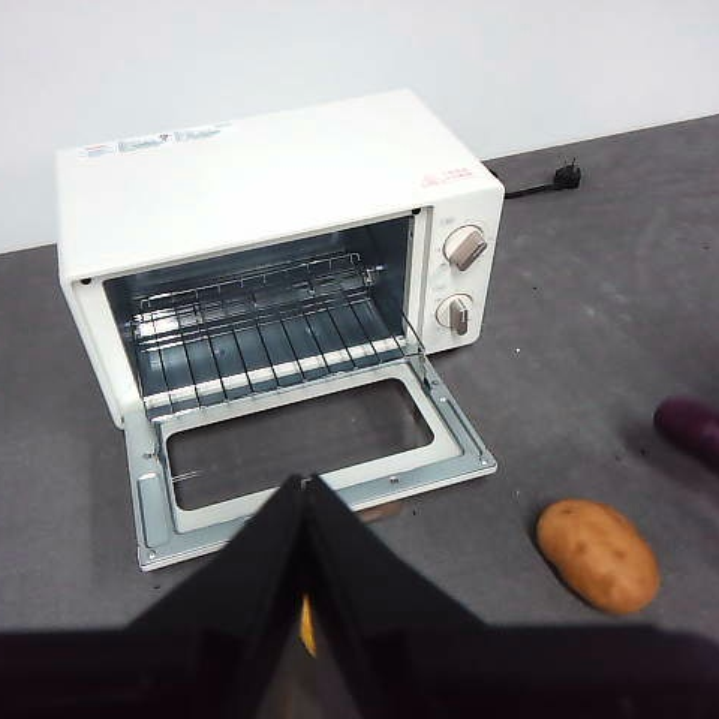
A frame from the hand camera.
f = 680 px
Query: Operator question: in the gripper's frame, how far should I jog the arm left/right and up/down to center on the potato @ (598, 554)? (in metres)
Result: right by 0.205, down by 0.225
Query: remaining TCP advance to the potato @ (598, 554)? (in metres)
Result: 0.296
